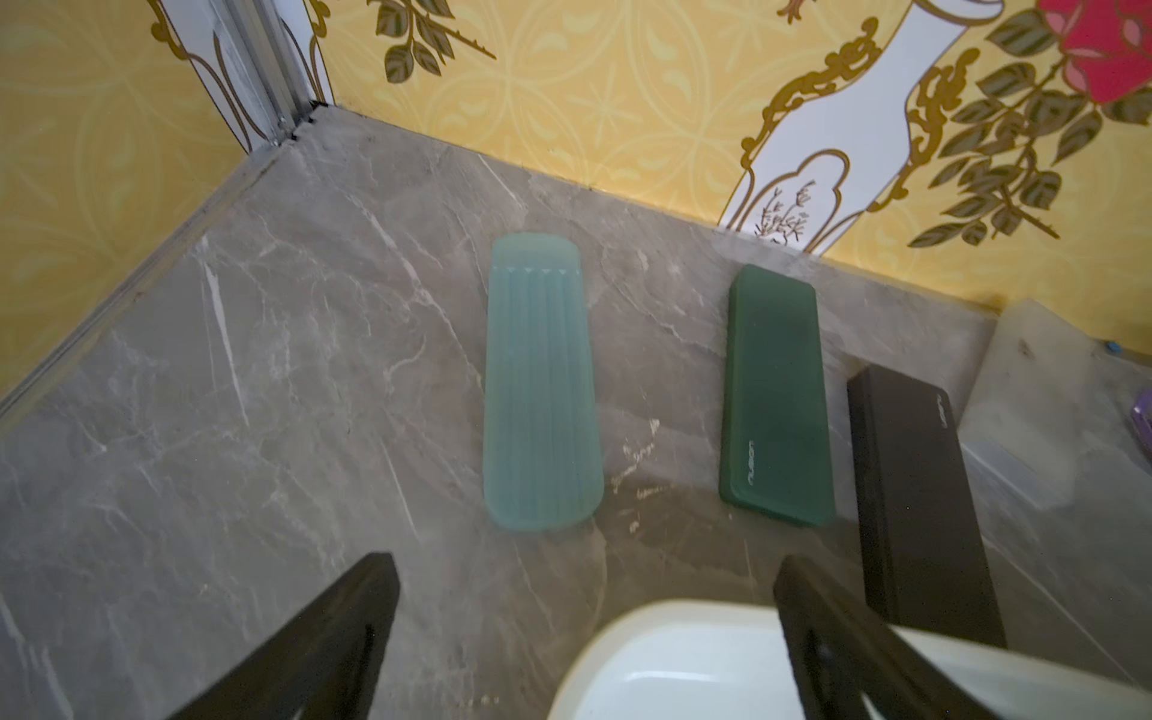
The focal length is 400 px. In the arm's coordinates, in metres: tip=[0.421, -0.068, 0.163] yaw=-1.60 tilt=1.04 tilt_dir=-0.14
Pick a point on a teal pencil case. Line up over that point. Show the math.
Teal pencil case: at (539, 380)
Going straight down, the gripper lands at: (532, 601)
Gap right in the picture ≈ -0.002 m
Gap up in the picture ≈ 0.132 m
Picture right, in the arm's axes = (cos(yaw), sin(yaw)) = (cos(-1.60), sin(-1.60)) = (-0.029, -1.000)
Picture up, in the arm's axes = (-sin(yaw), cos(yaw)) = (1.000, -0.029)
Move = gap right · picture right + gap up · picture up = -0.002 · (-0.029, -1.000) + 0.132 · (1.000, -0.029) = (0.132, -0.002) m
New position = tip + move = (0.421, -0.068) + (0.132, -0.002) = (0.553, -0.070) m
Distance to move = √(0.132² + (-0.002)²) = 0.132 m
Lined up before the move (within 0.02 m)? 0.132 ≥ 0.02, so no
